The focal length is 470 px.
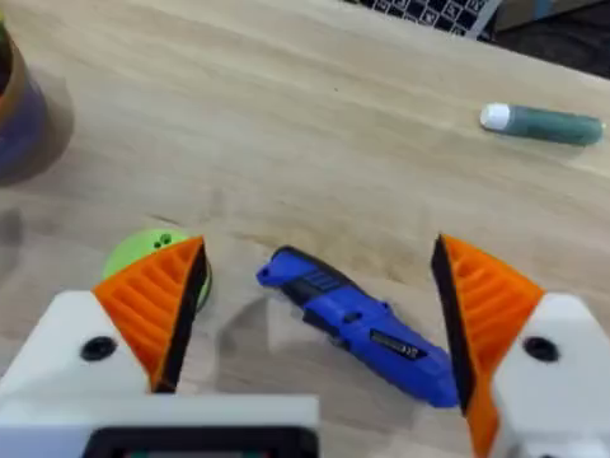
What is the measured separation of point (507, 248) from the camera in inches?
18.75

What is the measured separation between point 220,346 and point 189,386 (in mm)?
41

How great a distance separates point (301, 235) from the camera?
45.4 centimetres

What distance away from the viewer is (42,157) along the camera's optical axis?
448mm

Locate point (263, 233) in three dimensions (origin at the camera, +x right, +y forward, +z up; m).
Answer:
(-0.040, 0.451, -0.004)

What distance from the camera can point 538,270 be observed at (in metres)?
0.474

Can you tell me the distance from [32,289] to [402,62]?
44.3 cm

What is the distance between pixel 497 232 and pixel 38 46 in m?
0.514

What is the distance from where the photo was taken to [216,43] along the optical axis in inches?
19.98

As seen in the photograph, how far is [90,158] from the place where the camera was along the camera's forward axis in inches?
17.82

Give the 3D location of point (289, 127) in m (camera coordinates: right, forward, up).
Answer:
(-0.017, 0.487, 0.106)

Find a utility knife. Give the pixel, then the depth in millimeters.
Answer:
[361,326], 363 millimeters

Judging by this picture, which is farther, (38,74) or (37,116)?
(38,74)

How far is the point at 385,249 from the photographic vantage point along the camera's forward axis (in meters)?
0.460

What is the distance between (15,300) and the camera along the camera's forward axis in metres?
0.407

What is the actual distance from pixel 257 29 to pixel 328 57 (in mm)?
86

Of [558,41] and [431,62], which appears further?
[558,41]

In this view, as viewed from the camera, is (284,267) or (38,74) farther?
(38,74)
